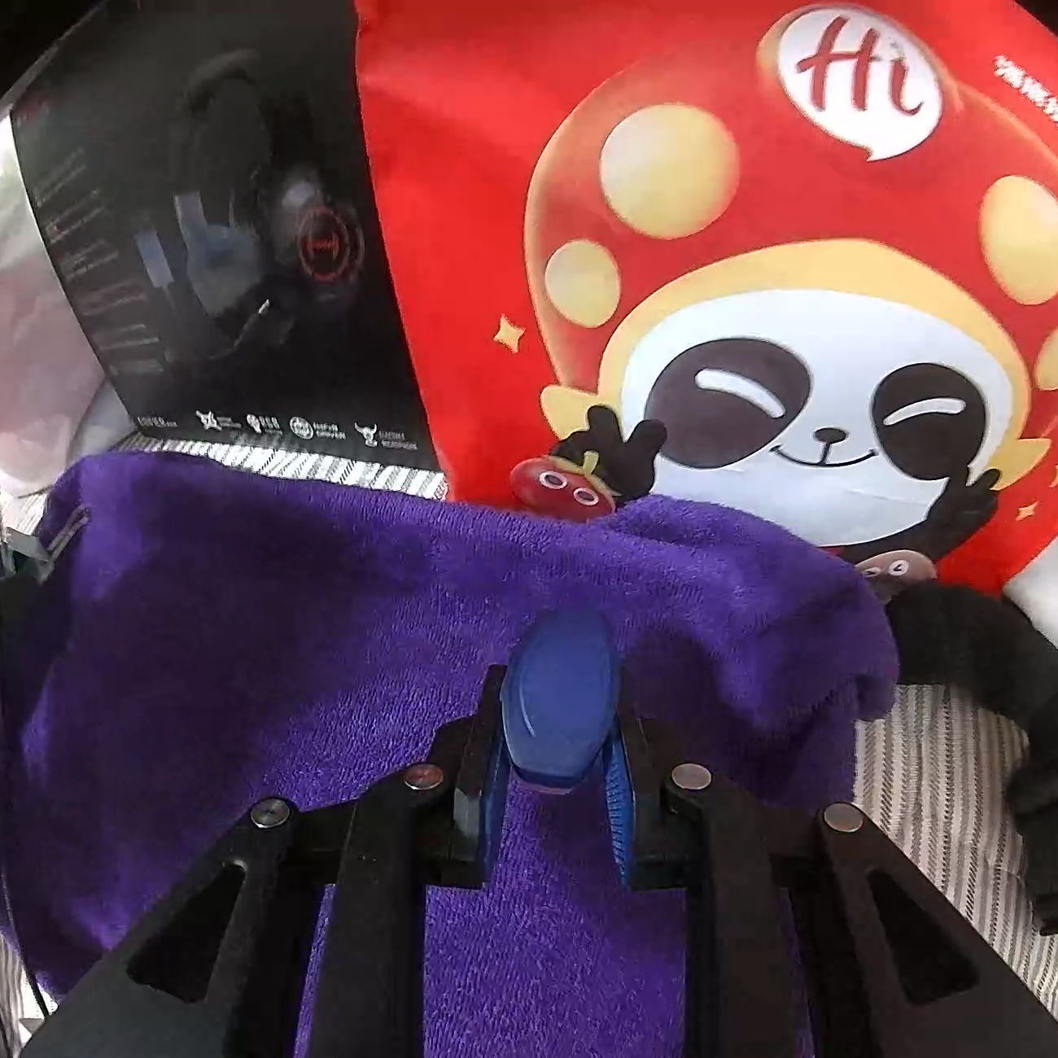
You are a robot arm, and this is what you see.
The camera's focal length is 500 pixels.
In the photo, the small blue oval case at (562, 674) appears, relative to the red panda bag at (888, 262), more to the left.
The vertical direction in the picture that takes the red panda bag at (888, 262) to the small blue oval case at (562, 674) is down.
